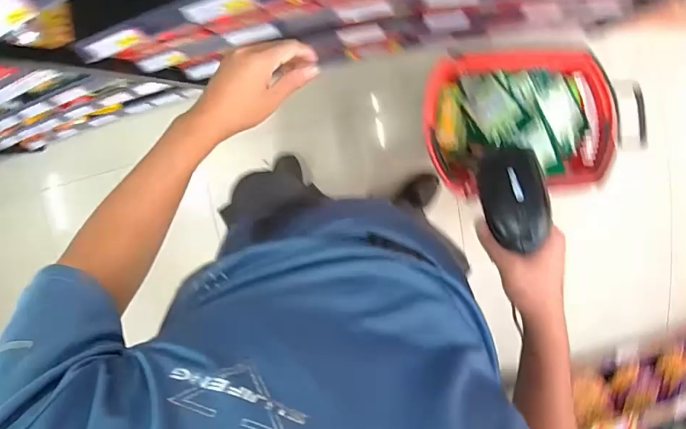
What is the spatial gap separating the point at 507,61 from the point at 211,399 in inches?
37.45

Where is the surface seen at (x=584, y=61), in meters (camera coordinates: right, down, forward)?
(0.572, -0.352, 0.891)

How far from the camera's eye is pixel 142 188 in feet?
1.26

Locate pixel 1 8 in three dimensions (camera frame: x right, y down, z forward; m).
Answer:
(-0.387, -0.238, 0.358)

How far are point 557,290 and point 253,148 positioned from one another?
3.482 ft

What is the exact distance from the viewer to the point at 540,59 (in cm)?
89.7

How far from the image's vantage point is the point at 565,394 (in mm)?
387

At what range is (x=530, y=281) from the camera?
1.282 ft

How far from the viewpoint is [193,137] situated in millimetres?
407

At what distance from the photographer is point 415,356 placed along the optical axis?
300 mm

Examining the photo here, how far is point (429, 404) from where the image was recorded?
0.852ft

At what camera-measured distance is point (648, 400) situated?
1.00 metres

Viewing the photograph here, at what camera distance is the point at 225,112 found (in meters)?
0.41

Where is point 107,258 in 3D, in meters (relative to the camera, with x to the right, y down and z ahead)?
(-0.215, 0.041, 0.367)
